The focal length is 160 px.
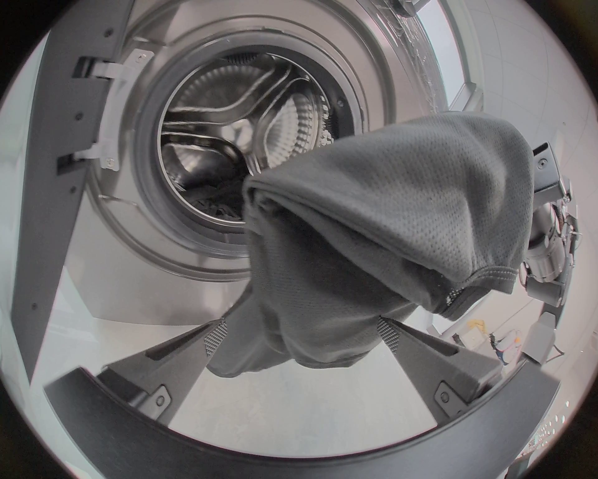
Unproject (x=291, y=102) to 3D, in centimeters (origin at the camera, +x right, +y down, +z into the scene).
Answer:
(-2.3, -39.3, 37.9)

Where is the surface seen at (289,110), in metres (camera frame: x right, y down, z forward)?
(-0.027, -0.374, 0.394)

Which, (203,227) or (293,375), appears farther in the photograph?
(293,375)

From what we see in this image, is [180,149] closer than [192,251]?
No

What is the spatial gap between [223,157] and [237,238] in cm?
27.8

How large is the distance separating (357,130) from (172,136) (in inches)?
17.14

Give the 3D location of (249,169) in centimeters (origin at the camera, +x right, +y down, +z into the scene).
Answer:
(-15.2, -21.4, 45.9)

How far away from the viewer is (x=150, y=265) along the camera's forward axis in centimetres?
19.8

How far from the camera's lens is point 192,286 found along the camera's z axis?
0.27m

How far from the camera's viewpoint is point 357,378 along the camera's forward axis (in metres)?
0.50

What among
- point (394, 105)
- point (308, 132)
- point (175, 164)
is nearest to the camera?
point (394, 105)

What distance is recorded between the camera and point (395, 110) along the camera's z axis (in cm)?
19.6

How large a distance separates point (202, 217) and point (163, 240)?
8.2cm

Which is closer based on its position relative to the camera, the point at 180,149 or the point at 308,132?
the point at 180,149

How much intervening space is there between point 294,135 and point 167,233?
0.45 m

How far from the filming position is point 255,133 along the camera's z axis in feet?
1.23

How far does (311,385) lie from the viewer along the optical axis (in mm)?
387

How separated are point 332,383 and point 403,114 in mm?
738

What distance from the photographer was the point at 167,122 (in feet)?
0.89

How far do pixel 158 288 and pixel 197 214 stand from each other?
0.16 metres

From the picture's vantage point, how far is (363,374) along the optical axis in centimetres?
52.4

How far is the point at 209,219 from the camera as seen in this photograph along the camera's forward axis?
275 mm

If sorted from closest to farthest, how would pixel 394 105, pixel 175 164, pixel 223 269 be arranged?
pixel 394 105 < pixel 223 269 < pixel 175 164
